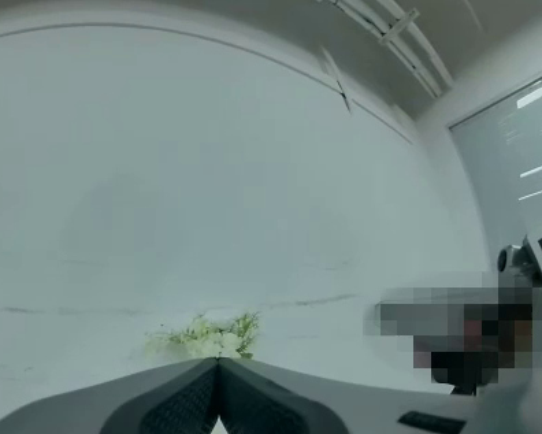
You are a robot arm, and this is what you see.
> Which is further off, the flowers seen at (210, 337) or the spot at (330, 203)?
the spot at (330, 203)
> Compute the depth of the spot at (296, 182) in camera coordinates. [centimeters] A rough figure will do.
roughly 73 centimeters
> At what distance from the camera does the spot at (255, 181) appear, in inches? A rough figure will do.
roughly 25 inches
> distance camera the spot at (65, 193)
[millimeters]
roughly 341 millimeters
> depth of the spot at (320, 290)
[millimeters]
roughly 637 millimeters
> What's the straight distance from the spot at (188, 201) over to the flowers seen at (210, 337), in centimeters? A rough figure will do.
roughly 33 centimeters
